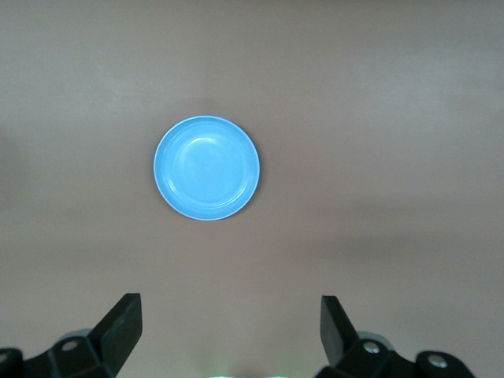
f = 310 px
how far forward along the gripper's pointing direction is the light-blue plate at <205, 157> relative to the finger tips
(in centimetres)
approximately 43.6cm
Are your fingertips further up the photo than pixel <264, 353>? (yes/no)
yes
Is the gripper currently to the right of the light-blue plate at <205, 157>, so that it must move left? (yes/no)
yes
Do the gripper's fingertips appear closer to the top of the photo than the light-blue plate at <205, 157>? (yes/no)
no
